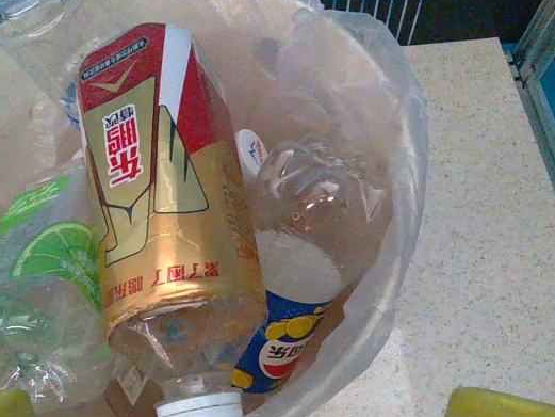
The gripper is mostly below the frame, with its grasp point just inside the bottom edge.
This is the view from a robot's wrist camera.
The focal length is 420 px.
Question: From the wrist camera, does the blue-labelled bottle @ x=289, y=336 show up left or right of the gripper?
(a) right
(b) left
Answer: a

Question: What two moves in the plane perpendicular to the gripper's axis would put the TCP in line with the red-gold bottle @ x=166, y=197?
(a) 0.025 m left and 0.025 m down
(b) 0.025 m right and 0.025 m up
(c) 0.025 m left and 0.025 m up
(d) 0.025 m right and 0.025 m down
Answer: c

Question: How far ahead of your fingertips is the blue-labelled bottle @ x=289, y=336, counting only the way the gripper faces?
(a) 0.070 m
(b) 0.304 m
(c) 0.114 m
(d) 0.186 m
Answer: c

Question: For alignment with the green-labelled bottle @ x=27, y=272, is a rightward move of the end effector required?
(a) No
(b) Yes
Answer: a

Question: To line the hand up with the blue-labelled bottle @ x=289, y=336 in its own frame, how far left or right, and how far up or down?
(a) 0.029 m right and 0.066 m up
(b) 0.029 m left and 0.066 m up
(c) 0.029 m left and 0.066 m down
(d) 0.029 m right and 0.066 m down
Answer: d

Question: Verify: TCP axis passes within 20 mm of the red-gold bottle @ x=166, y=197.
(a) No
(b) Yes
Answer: a

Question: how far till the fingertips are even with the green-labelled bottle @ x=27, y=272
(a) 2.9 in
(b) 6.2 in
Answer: a

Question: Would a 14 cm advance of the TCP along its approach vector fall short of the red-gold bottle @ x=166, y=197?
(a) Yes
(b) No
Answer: b

